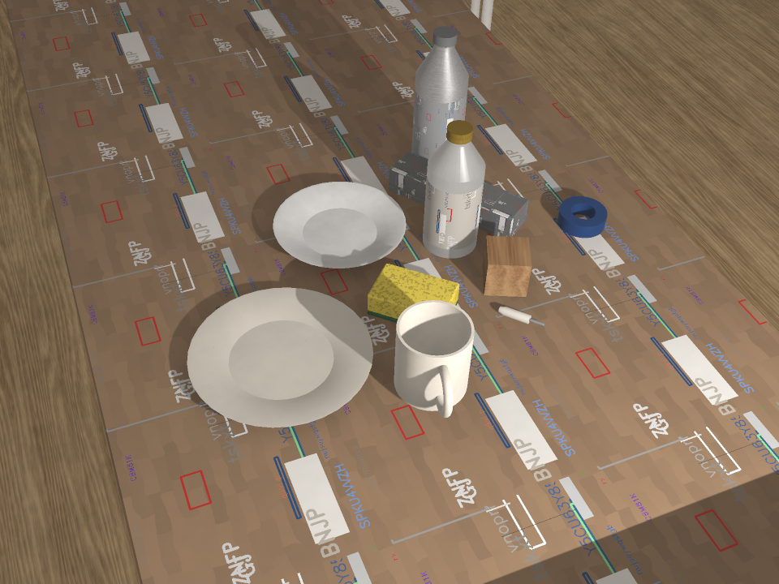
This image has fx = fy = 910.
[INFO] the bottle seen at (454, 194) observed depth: 106.4 centimeters
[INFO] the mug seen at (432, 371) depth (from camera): 92.1 centimeters
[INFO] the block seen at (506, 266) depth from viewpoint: 105.7 centimeters
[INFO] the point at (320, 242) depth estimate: 114.6 centimeters
